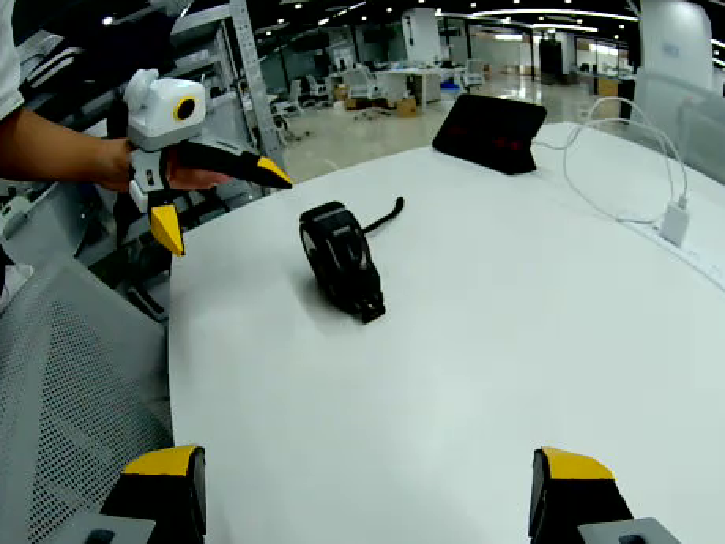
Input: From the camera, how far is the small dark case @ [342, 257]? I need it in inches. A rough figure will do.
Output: Its depth is about 11 in.
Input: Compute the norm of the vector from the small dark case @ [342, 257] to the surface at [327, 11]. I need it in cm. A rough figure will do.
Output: It comes to 634 cm.
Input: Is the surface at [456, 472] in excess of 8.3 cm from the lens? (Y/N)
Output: Y.
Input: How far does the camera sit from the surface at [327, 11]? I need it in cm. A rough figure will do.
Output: The depth is 457 cm.
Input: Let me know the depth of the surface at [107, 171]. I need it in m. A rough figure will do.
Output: Maybe 0.27 m.
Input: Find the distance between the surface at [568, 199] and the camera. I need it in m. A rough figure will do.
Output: I'd say 0.42 m.
